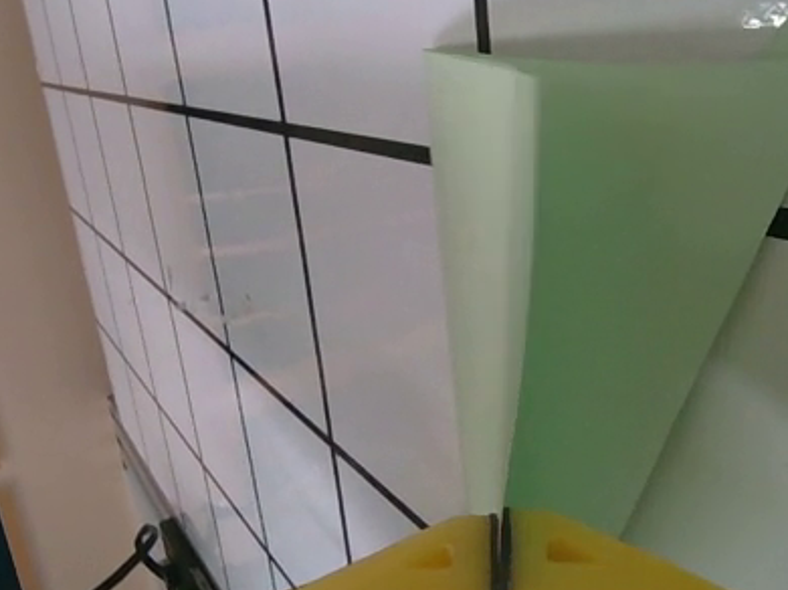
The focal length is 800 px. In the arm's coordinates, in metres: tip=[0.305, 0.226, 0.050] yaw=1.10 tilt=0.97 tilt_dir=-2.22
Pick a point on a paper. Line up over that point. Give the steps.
Paper: pixel (639, 257)
Where the gripper would land: (726, 451)
Gap right in the picture ≈ 0.003 m
Gap up in the picture ≈ 0.034 m
Picture right, in the arm's axes = (cos(yaw), sin(yaw)) = (cos(1.10), sin(1.10)) = (0.454, 0.891)
Picture up, in the arm's axes = (-sin(yaw), cos(yaw)) = (-0.891, 0.454)
Move = gap right × picture right + gap up × picture up = 0.003 × (0.454, 0.891) + 0.034 × (-0.891, 0.454) = (-0.029, 0.018) m
Target = tip + move = (0.305, 0.226) + (-0.029, 0.018) = (0.276, 0.244) m
Distance to move = √((-0.029)² + 0.018²) = 0.034 m
Lined up to begin with (within 0.02 m)? 0.034 ≥ 0.02, so no
